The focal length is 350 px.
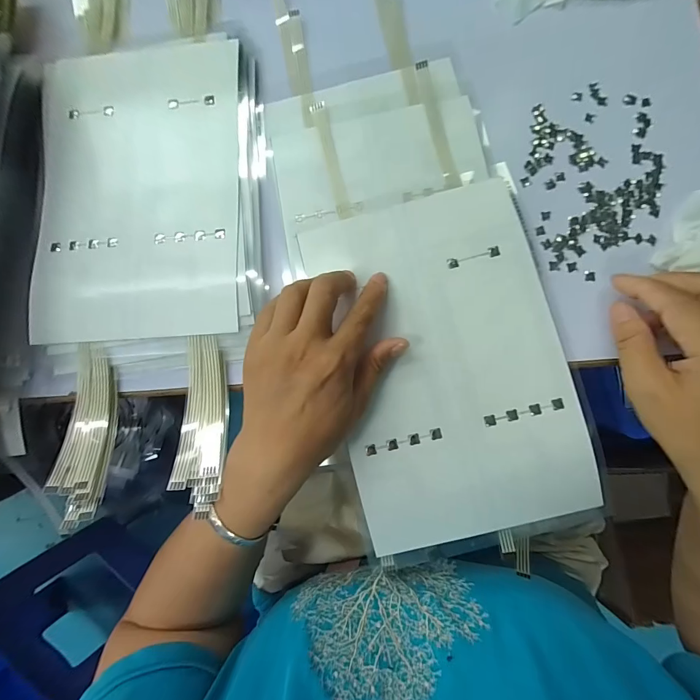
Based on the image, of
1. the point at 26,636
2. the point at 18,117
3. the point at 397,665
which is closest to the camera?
the point at 397,665

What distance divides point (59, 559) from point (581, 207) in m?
1.070

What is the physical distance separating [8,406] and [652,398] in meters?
0.456

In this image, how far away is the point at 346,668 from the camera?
21.9 centimetres

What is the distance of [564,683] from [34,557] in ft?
3.009

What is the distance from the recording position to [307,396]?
21.8cm

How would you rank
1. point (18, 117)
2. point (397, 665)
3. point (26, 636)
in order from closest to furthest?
point (397, 665), point (18, 117), point (26, 636)

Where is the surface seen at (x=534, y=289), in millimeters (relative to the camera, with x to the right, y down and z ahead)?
(138, -45, 259)

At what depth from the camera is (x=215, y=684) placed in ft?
0.767

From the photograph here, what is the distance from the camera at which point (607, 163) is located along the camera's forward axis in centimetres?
27.2

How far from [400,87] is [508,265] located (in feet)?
0.583

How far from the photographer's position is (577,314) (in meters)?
0.260

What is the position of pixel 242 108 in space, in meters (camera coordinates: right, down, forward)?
(-0.091, -0.203, 0.292)

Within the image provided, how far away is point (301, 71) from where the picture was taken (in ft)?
1.001

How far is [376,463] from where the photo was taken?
0.259 metres

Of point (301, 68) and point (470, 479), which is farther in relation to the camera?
point (301, 68)

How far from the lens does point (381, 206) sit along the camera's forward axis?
0.928 ft

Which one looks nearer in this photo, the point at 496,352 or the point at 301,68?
the point at 496,352

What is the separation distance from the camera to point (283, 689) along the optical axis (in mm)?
211

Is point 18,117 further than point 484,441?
Yes

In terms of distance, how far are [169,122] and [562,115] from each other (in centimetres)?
32.3

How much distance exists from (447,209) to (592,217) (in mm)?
111

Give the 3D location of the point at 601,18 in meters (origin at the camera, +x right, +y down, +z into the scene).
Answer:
(0.209, -0.276, 0.288)
